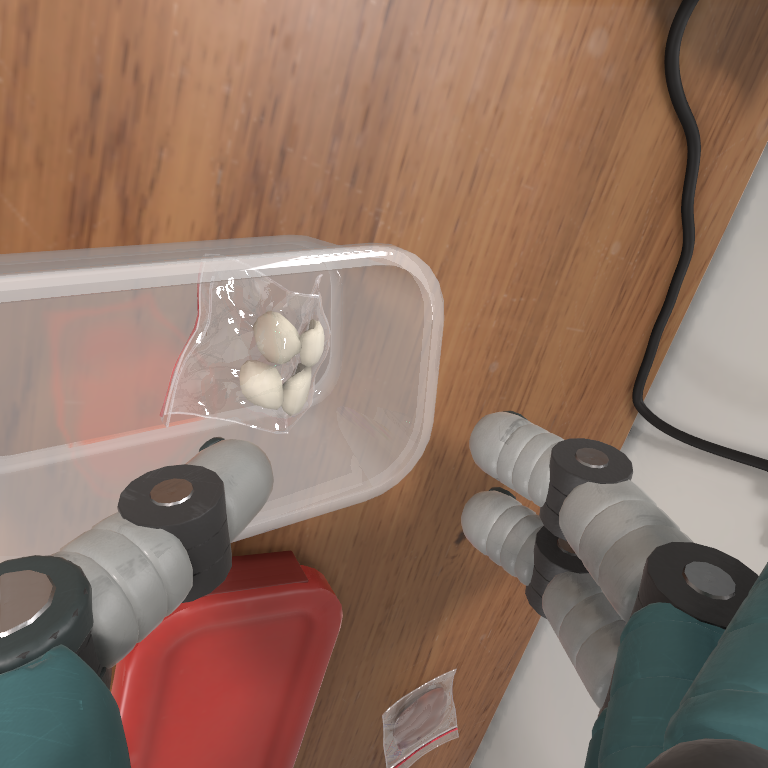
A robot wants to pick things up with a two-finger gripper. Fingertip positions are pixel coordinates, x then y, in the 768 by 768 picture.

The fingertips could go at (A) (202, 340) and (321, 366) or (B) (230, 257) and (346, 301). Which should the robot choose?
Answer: A

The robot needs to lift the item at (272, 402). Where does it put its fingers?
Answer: [[211, 328], [325, 352]]

